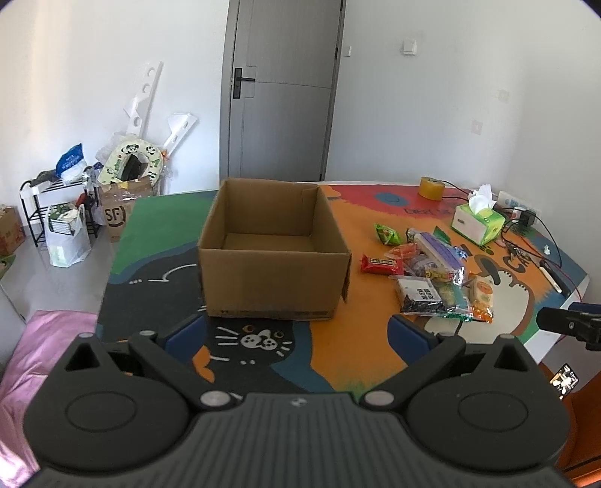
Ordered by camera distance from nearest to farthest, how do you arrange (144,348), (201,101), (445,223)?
(144,348) < (445,223) < (201,101)

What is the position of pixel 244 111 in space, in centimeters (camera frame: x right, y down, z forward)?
(-38.7, -100.1, 180.5)

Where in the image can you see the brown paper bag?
[120, 218]

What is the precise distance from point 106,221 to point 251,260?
177.3 cm

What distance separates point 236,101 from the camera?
174.5 centimetres

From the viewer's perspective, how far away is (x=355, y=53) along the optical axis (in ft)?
5.174

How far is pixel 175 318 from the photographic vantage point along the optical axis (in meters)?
0.306

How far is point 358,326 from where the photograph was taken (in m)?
0.329

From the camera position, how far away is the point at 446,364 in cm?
7.3

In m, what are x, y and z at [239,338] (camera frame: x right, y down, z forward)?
(-0.065, 0.096, 0.297)

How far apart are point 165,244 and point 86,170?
1.581 metres

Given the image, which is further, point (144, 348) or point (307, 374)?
point (307, 374)

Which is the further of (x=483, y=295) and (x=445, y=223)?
(x=445, y=223)

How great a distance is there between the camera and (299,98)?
6.188 ft

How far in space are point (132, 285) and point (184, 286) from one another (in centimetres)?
8.1

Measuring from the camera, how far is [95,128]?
1.430 m

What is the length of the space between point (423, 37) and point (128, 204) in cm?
196.1

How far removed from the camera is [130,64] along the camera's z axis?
1.299m
